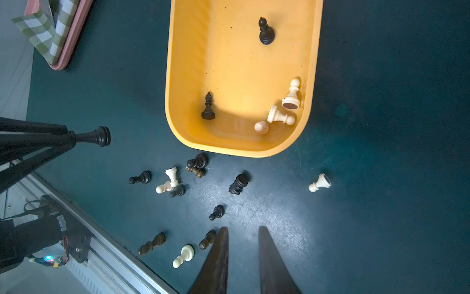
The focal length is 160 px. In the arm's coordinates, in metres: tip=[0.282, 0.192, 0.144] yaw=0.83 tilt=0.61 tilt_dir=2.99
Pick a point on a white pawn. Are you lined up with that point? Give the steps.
White pawn: pixel (186, 255)
Going straight down, the gripper lands at: (274, 189)
Error right in the image ≈ -0.136 m
Error up in the image ≈ -0.109 m
Image right, in the arm's axes = (cos(yaw), sin(yaw)) = (cos(0.83), sin(0.83)) = (0.675, 0.738)
Image up, in the arm's axes = (-sin(yaw), cos(yaw)) = (-0.738, 0.675)
Move = error right × image right + error up × image up = -0.136 × (0.675, 0.738) + (-0.109) × (-0.738, 0.675) = (-0.011, -0.174) m
New position = tip + move = (0.282, 0.192) + (-0.011, -0.174) = (0.271, 0.018) m
Length of the move = √((-0.011)² + (-0.174)²) = 0.174 m
Lined up (within 0.02 m)? 0.174 ≥ 0.02, so no
